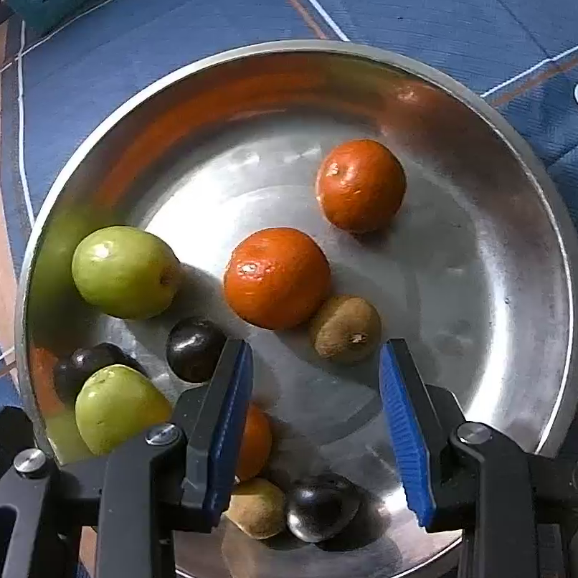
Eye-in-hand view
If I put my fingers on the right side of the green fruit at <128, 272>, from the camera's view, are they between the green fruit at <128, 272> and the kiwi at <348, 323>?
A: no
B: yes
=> B
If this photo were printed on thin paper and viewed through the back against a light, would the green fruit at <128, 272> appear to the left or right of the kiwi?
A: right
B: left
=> A
